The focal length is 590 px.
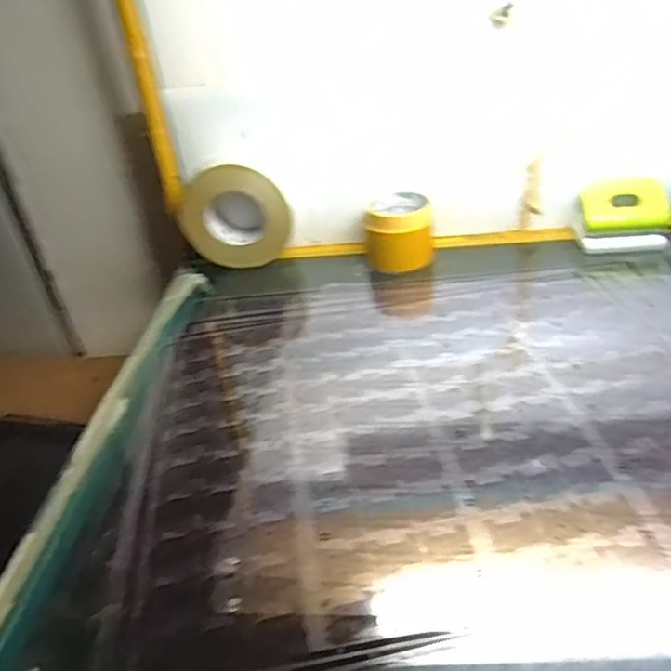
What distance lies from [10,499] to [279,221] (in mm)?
570

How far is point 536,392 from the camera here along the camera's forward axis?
1.758ft

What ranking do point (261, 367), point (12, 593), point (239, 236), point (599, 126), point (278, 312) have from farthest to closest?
point (599, 126)
point (239, 236)
point (278, 312)
point (261, 367)
point (12, 593)

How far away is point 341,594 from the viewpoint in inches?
15.19

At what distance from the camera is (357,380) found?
57.6 cm

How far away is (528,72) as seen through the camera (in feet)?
3.725

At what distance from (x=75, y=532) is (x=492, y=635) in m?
0.531

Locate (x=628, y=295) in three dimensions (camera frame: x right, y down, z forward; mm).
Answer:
(330, -46, 657)

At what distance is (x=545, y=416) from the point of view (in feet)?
1.666

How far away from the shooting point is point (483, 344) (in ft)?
1.983

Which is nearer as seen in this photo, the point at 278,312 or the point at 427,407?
the point at 427,407

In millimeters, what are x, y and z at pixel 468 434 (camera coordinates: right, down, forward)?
(114, 84, 500)

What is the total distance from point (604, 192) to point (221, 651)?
2.259 feet

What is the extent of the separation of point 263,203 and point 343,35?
59.5 cm

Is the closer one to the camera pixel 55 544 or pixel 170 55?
pixel 55 544

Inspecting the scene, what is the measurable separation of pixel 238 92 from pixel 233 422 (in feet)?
3.038

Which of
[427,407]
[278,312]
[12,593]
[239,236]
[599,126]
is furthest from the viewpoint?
[599,126]

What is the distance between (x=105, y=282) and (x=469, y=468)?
0.746 m

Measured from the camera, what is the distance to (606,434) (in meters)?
0.482

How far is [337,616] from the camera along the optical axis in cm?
37.6

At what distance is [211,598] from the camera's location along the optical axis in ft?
1.293

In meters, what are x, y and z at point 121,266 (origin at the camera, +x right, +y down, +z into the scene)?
(-0.354, -0.114, 0.980)

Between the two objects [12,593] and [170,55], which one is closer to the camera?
[12,593]
